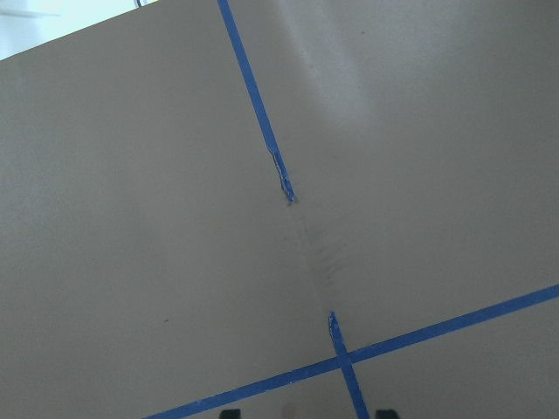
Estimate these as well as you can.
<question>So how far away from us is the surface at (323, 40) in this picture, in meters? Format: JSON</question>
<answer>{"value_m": 0.402}</answer>
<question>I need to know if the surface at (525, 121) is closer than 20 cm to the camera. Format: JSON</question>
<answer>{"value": false}</answer>
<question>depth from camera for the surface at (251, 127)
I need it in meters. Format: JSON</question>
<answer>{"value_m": 0.394}</answer>
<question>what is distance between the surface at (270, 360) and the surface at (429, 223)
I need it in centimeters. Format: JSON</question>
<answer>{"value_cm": 18.5}</answer>
